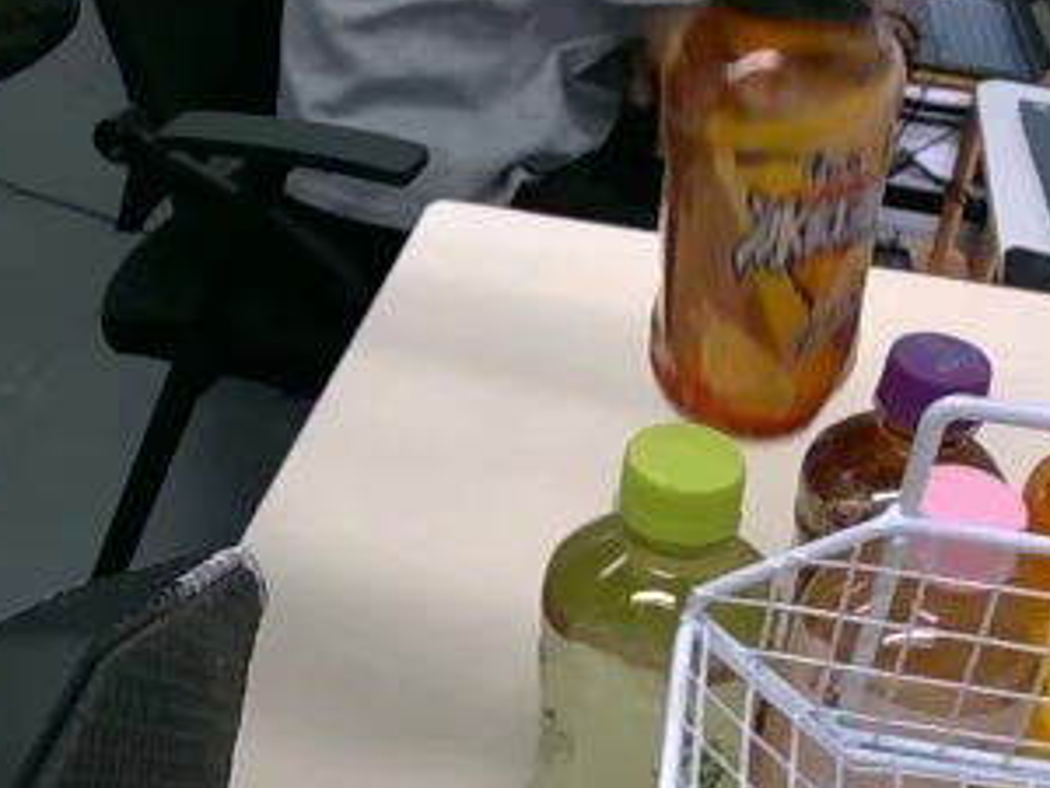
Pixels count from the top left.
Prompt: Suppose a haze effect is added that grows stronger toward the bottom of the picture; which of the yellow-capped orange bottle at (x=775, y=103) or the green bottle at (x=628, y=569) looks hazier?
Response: the green bottle

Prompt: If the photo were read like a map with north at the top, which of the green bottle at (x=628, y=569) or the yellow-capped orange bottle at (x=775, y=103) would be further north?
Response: the yellow-capped orange bottle

